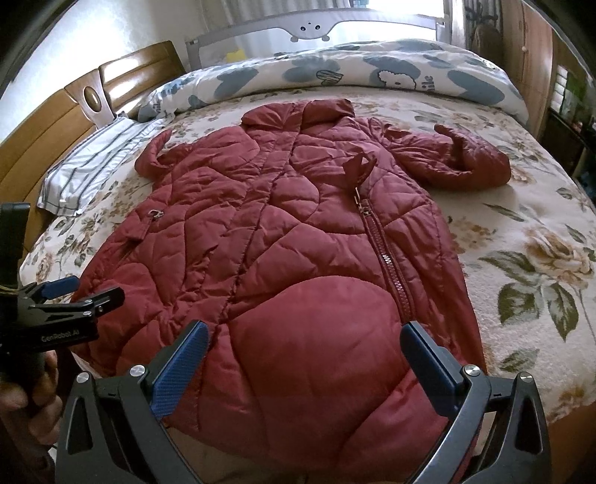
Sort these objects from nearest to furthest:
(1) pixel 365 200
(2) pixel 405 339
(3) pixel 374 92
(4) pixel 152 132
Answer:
1. (2) pixel 405 339
2. (1) pixel 365 200
3. (3) pixel 374 92
4. (4) pixel 152 132

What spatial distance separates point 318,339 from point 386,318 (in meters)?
0.053

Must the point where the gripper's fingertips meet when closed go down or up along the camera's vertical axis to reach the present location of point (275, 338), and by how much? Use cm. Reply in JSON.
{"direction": "down", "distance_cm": 2.2}

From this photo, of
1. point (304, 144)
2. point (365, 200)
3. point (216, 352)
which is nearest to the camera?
point (216, 352)

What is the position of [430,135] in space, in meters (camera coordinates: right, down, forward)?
(0.223, -0.206, 0.313)

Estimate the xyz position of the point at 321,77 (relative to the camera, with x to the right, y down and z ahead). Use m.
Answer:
(0.071, -0.654, 0.659)

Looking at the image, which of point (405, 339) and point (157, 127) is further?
point (157, 127)

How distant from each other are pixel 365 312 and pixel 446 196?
0.240 m

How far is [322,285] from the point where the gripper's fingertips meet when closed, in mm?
55

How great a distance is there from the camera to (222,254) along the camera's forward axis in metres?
0.217

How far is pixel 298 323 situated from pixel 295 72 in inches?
35.27

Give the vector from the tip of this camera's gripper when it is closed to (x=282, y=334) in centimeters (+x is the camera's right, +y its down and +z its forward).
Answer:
(-1.5, 1.9, 2.3)

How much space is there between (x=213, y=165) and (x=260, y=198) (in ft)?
0.486

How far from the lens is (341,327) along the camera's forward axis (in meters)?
0.148

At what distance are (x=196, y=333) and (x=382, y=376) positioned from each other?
11.2cm

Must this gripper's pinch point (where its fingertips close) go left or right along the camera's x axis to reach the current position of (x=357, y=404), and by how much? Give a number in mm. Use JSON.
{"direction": "right", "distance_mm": 33}

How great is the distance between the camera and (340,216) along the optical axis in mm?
238

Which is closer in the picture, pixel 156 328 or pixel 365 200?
pixel 156 328

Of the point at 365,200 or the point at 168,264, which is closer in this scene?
the point at 168,264

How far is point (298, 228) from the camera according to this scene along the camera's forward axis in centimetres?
22.7

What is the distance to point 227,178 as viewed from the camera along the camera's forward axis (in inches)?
12.48

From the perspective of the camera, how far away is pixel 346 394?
0.119 metres

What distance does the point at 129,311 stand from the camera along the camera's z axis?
0.177 meters

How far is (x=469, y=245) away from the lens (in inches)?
8.60

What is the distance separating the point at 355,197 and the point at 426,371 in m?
0.215

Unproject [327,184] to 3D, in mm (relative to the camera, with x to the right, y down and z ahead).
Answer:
(33, -88, 277)

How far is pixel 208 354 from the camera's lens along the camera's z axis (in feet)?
0.507
